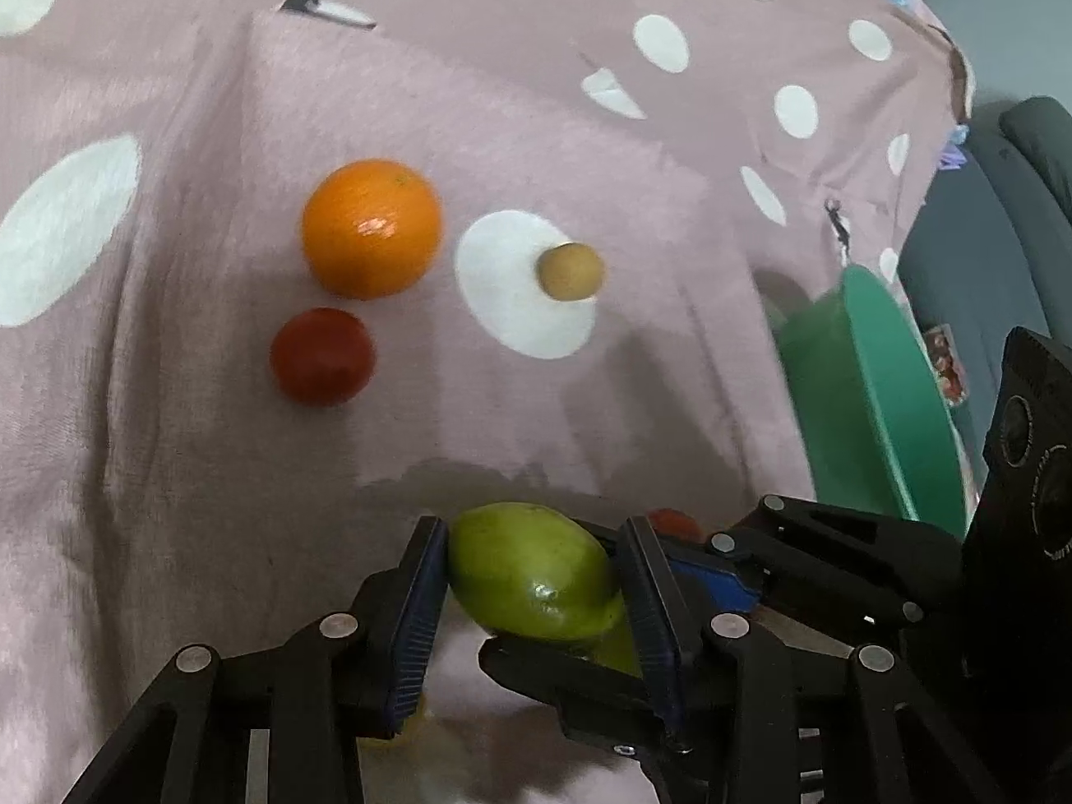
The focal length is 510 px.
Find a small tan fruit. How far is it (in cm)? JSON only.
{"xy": [570, 270], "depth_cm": 20.3}
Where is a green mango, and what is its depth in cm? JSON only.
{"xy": [531, 570], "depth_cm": 10.4}
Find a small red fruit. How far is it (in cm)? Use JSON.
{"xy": [672, 519], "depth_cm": 17.8}
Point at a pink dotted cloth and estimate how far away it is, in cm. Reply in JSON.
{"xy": [129, 413], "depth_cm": 9.6}
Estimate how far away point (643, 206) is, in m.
0.260
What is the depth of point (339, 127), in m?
0.173
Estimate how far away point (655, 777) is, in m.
0.081
